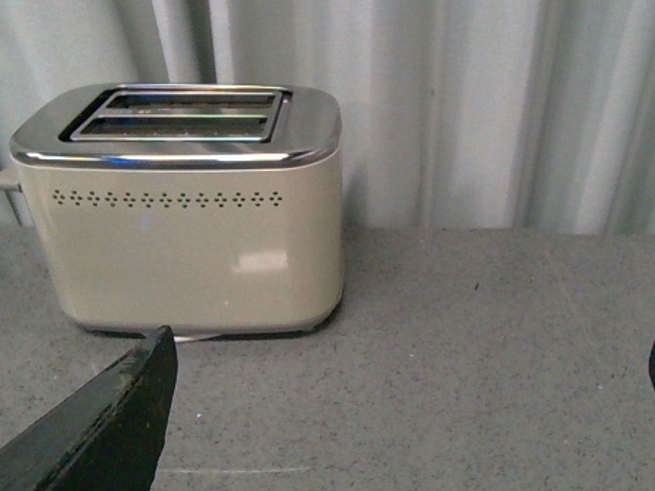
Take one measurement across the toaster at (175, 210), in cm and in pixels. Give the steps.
True size ≈ 23.6 cm
Edge pixels: (31, 210), (341, 210)
Apparent size = 341 - 31 = 310 px
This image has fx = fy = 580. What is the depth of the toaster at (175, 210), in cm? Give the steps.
Depth = focal length × true size / apparent size = 580 × 23.6 / 310 = 44.2 cm
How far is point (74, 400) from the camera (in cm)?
7.7
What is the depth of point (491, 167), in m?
0.640
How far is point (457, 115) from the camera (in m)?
0.642
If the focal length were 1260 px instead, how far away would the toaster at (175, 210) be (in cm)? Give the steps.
Depth = focal length × true size / apparent size = 1260 × 23.6 / 310 = 95.9 cm
